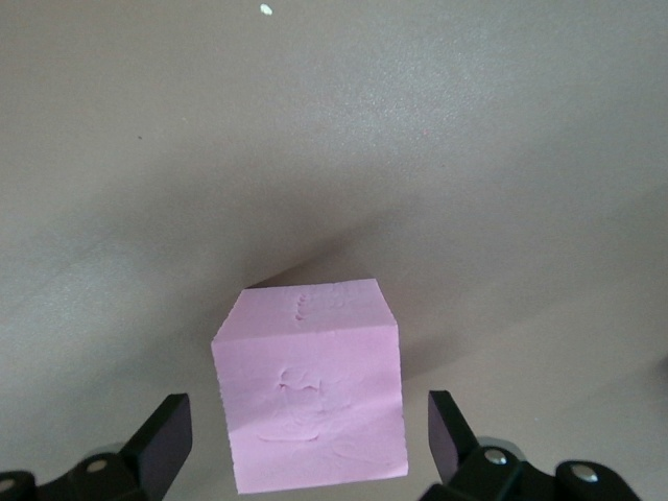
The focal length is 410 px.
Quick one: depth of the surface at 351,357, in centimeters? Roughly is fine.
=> Roughly 14 cm from the viewpoint.
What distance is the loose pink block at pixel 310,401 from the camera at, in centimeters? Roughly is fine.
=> Approximately 14 cm.
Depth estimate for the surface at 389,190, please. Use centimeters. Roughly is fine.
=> It's 18 cm away.
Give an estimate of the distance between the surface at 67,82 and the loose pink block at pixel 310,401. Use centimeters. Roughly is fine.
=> ~16 cm
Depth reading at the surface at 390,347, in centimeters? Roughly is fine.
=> The depth is 14 cm.
